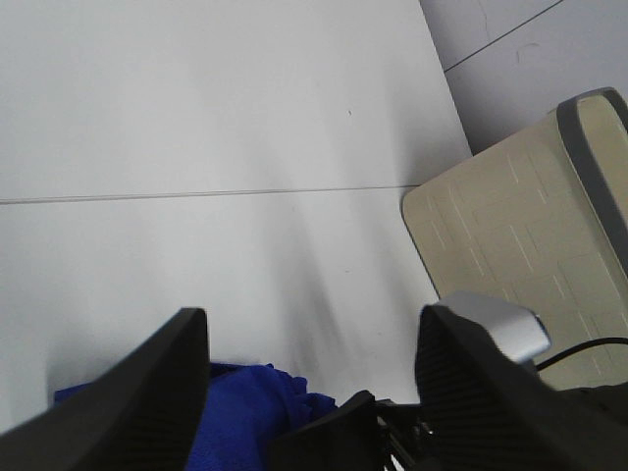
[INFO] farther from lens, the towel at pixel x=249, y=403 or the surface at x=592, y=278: the surface at x=592, y=278
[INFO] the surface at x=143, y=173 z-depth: 14.3 inches
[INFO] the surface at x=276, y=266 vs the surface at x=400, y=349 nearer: the surface at x=276, y=266
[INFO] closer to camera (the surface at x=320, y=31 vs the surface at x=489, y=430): the surface at x=489, y=430
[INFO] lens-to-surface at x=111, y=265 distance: 12.8 inches
